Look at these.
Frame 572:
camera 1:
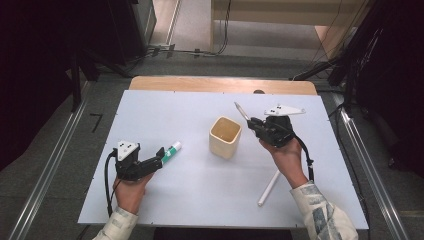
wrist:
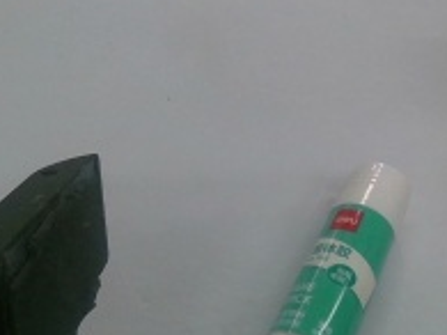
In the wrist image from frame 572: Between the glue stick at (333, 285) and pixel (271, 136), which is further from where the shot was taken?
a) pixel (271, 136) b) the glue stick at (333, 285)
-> a
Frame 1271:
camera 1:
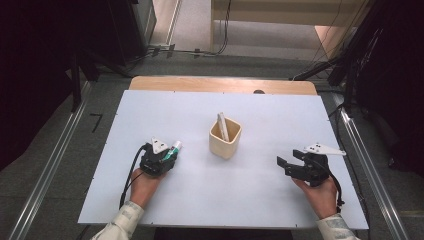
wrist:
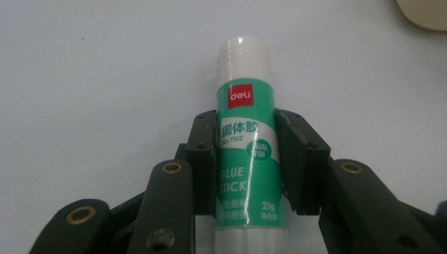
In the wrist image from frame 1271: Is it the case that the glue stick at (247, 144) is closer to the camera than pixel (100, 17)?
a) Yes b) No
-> a
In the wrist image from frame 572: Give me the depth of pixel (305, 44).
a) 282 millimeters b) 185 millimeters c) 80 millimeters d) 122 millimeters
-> a
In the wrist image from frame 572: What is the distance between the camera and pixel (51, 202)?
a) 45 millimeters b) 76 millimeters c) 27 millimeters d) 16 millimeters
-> b
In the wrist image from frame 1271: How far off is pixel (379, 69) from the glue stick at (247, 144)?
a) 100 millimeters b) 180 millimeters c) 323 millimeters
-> a
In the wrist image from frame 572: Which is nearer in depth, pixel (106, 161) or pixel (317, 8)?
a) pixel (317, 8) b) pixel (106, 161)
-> b
